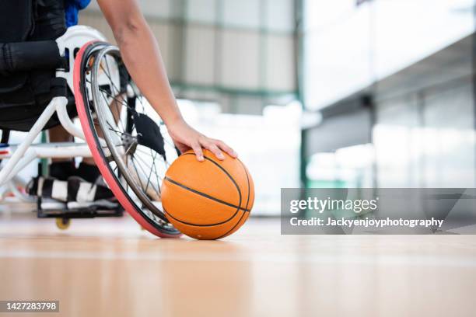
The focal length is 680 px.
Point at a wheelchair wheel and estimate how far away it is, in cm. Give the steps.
Location: (124, 135)
Opposite edges: (88, 43), (162, 236)
Size in the image = √((162 - 88)² + (236 - 43)²) = 207 px
True size ≈ 62.3 cm
Distance = focal length × true size / size in the image = 680 × 62.3 / 207 = 204.7 cm
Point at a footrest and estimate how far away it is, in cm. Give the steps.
Location: (77, 209)
Opposite edges: (37, 209), (123, 210)
Size in the image = √((123 - 37)² + (210 - 209)²) = 86 px
True size ≈ 27.4 cm
Distance = focal length × true size / size in the image = 680 × 27.4 / 86 = 216.7 cm
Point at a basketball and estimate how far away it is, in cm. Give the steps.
Location: (207, 195)
Opposite edges: (162, 191), (253, 200)
Size in the image = √((253 - 162)² + (200 - 191)²) = 91 px
True size ≈ 24.1 cm
Distance = focal length × true size / size in the image = 680 × 24.1 / 91 = 180.1 cm
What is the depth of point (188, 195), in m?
1.765
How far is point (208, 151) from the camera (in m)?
1.821
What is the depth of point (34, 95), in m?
1.975
